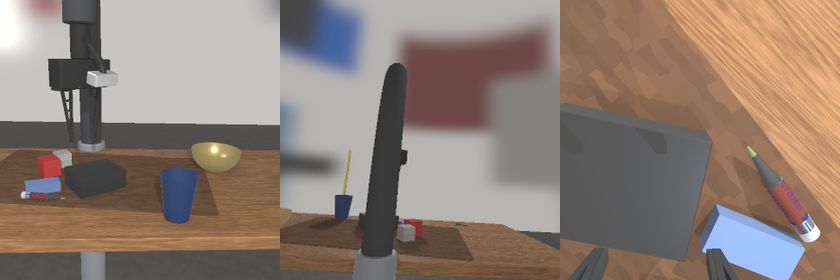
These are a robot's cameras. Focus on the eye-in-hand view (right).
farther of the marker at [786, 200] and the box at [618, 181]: The marker
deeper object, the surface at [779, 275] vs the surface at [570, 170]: The surface at [779, 275]
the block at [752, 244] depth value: 0.26 m
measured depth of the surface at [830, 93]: 0.26 m
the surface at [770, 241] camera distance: 0.26 m
